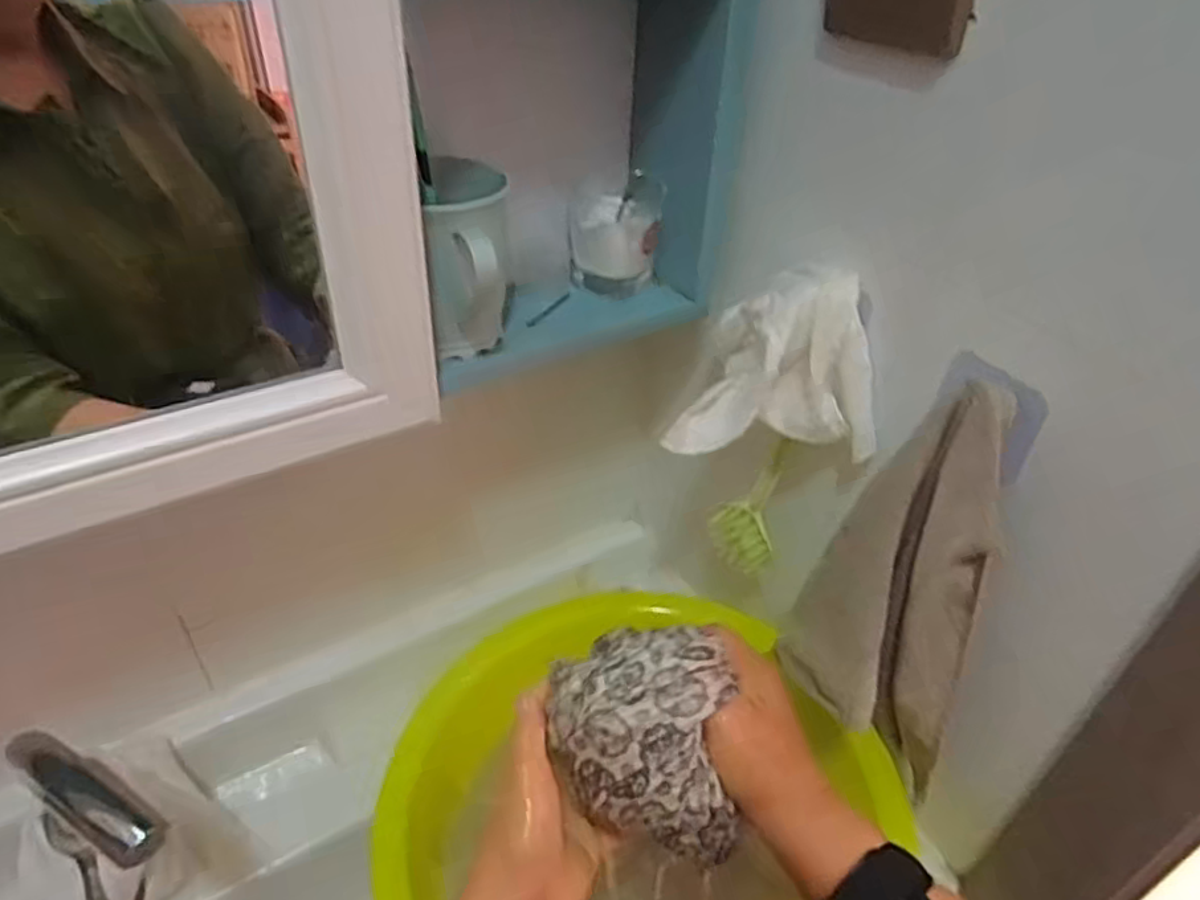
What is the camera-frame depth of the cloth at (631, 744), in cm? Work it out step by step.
Edge pixels: (684, 624), (684, 858)
True span across the line of sight: about 11.6 cm
Span in pixels = 858 - 624 = 234 px
Focal length: about 770 px
Distance = focal length * true span / span in pixels = 770 * 11.6 / 234 = 38.2 cm
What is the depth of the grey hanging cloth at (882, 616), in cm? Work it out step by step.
Edge pixels: (1011, 394), (901, 773)
True span across the line of sight: about 23.8 cm
Span in pixels = sqrt((1011 - 901)^2 + (773 - 394)^2) = 395 px
Distance = focal length * true span / span in pixels = 770 * 23.8 / 395 = 46.4 cm
